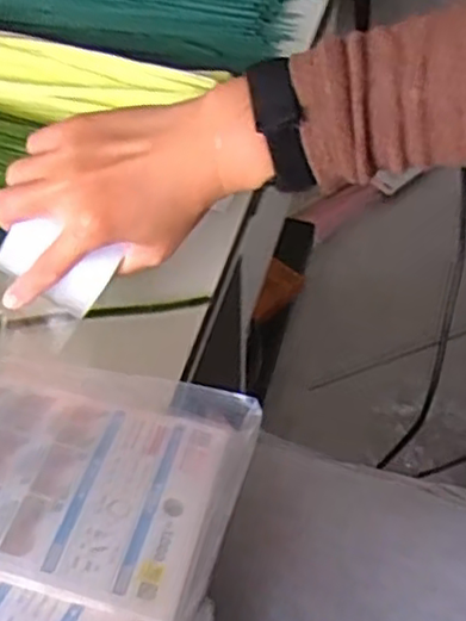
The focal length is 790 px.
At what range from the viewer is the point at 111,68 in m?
0.601

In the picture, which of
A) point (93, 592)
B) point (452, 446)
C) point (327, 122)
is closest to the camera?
point (93, 592)

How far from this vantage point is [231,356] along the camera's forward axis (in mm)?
766

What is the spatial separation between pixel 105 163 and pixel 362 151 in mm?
130

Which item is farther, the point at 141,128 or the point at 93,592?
the point at 141,128

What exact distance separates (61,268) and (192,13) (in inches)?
13.98

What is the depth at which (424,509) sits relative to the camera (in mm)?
501

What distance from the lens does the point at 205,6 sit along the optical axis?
0.694 metres

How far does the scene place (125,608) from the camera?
330mm

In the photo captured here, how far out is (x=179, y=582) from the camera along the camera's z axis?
342mm

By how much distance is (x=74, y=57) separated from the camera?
61.1 centimetres

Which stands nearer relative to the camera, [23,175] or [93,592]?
[93,592]

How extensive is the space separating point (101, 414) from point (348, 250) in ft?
2.909

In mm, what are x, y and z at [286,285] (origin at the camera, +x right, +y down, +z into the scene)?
(71, -33, 1051)

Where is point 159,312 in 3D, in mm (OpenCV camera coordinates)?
(-47, 1, 507)

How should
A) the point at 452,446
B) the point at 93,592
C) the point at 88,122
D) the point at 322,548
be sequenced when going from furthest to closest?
the point at 452,446, the point at 322,548, the point at 88,122, the point at 93,592

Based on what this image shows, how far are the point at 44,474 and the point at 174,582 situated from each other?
80mm

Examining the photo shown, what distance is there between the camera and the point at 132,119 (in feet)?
1.346

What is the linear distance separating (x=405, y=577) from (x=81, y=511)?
20.8 cm

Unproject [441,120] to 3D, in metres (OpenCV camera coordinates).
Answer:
(0.096, -0.087, 0.366)

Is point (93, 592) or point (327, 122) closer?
point (93, 592)

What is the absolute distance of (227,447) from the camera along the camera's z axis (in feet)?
1.311

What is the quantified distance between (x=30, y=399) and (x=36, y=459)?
4.1cm
